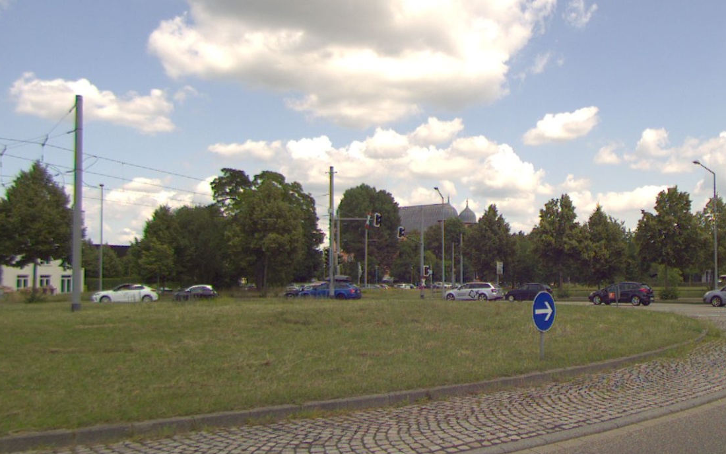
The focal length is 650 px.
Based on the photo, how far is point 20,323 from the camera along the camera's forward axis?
48.7 ft

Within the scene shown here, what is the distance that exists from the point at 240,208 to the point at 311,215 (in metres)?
9.70

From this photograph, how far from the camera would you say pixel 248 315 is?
16.7 m

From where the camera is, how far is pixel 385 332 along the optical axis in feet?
40.3

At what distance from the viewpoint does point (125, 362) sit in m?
9.02

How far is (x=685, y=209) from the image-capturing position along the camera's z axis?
4902 centimetres

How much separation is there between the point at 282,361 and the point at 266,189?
6067 centimetres

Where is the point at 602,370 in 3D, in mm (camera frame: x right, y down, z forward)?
(3279, 1892, 8481)

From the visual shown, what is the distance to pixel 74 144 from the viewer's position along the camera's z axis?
29050mm

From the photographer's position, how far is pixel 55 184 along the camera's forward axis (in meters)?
63.8

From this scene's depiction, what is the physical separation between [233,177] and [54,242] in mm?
18316

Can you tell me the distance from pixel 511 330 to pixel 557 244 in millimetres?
48220

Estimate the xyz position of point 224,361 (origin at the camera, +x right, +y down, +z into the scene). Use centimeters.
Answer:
(-179, 172, 900)

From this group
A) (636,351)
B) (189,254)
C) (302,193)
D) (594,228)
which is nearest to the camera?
(636,351)

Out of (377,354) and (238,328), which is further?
(238,328)

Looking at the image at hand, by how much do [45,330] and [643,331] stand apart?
1143cm

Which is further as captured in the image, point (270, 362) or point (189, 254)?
point (189, 254)

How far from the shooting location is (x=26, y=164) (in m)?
63.4

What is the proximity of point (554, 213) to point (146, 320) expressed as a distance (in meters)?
50.3

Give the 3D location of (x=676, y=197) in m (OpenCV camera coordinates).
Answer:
(25.20, -2.32, 49.20)

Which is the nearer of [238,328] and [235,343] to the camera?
[235,343]

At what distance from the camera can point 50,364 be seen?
903cm

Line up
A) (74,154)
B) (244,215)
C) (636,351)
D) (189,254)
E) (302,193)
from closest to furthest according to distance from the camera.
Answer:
(636,351), (74,154), (244,215), (302,193), (189,254)
